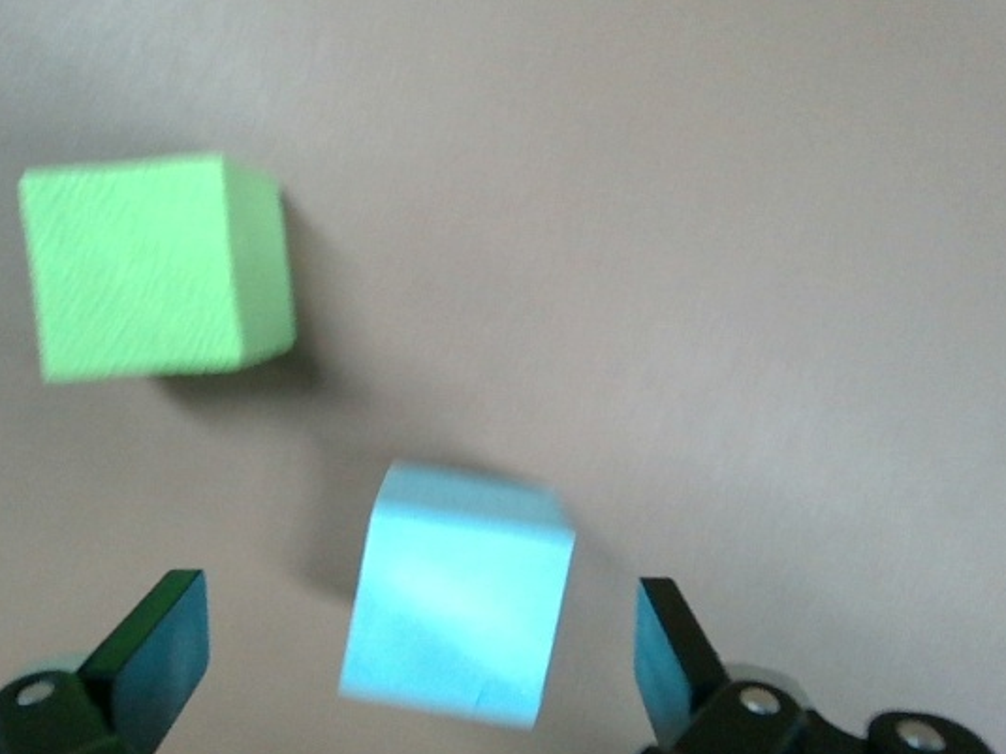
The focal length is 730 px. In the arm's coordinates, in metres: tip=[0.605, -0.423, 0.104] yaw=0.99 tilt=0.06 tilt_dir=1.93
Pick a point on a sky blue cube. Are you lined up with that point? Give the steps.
Sky blue cube: pixel (457, 593)
Spot straight below the gripper: (427, 541)
Error right in the image: about 0.009 m
Error up in the image: about -0.016 m
Image right, in the arm's axes = (cos(yaw), sin(yaw)) = (cos(0.99), sin(0.99)) = (0.549, 0.836)
Image up, in the arm's axes = (-sin(yaw), cos(yaw)) = (-0.836, 0.549)
Move = error right * image right + error up * image up = 0.009 * (0.549, 0.836) + (-0.016) * (-0.836, 0.549) = (0.018, -0.001) m
Target = tip + move = (0.605, -0.423) + (0.018, -0.001) = (0.623, -0.424) m
Length of the move = sqrt(0.018^2 + (-0.001)^2) = 0.018 m
Lined up (within 0.02 m)? 0.018 < 0.02, so yes
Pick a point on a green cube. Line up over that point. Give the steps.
Green cube: pixel (153, 267)
Spot straight below the gripper: (427, 541)
Error right in the image: about -0.078 m
Error up in the image: about 0.082 m
Image right, in the arm's axes = (cos(yaw), sin(yaw)) = (cos(0.99), sin(0.99)) = (0.549, 0.836)
Image up, in the arm's axes = (-sin(yaw), cos(yaw)) = (-0.836, 0.549)
Move = error right * image right + error up * image up = -0.078 * (0.549, 0.836) + 0.082 * (-0.836, 0.549) = (-0.111, -0.020) m
Target = tip + move = (0.605, -0.423) + (-0.111, -0.020) = (0.494, -0.443) m
Length of the move = sqrt((-0.111)^2 + (-0.020)^2) = 0.113 m
Already lined up (within 0.02 m)? 0.113 >= 0.02, so no
